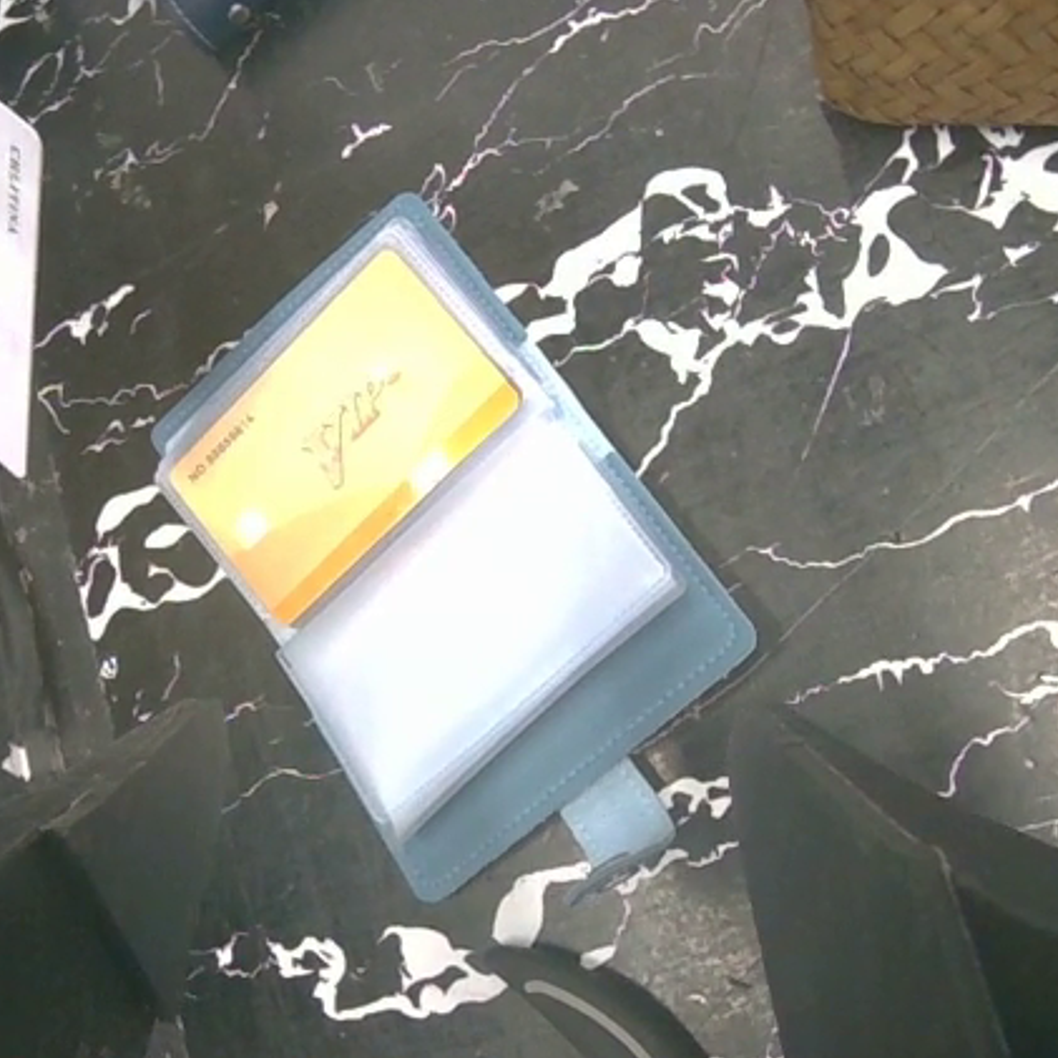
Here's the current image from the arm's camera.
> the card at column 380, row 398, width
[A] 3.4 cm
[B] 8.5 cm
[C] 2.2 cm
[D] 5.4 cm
D
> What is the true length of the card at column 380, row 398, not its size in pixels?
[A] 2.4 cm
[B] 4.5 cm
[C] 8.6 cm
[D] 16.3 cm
C
